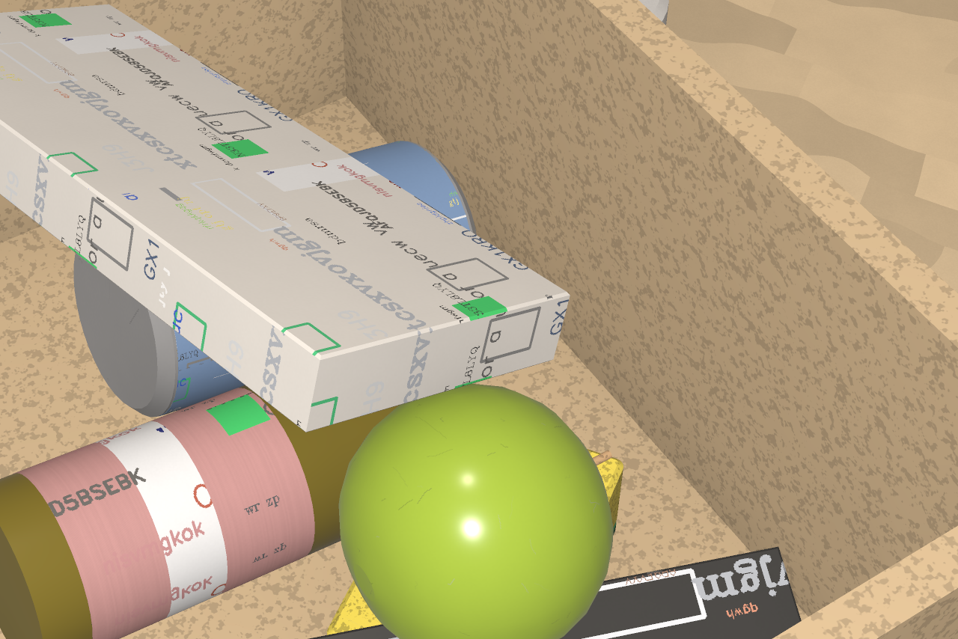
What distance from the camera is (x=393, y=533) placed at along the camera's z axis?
47.8 cm

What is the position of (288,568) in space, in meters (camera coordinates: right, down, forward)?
(-0.066, 0.086, 0.640)

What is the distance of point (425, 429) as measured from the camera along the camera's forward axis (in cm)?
48.6

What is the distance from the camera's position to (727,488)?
0.642 meters

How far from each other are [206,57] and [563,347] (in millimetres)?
184

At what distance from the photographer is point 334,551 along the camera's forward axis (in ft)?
2.114

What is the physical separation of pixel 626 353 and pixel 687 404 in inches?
1.39

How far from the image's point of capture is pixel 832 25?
2.740 ft

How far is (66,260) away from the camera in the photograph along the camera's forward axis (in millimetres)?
732

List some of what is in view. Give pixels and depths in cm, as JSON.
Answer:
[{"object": "bottle", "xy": [167, 516], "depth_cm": 54.2}]

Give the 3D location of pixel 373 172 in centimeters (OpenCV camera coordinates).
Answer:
(-3.2, -4.5, 56.6)

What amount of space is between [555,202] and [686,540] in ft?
0.423

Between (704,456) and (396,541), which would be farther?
(704,456)

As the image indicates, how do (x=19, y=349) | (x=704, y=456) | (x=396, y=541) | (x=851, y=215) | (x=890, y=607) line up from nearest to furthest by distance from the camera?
1. (x=890, y=607)
2. (x=396, y=541)
3. (x=851, y=215)
4. (x=704, y=456)
5. (x=19, y=349)

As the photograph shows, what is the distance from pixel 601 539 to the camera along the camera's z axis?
1.609ft

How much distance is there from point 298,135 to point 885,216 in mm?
286

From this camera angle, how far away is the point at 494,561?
47.1cm

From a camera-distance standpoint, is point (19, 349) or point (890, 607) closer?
point (890, 607)
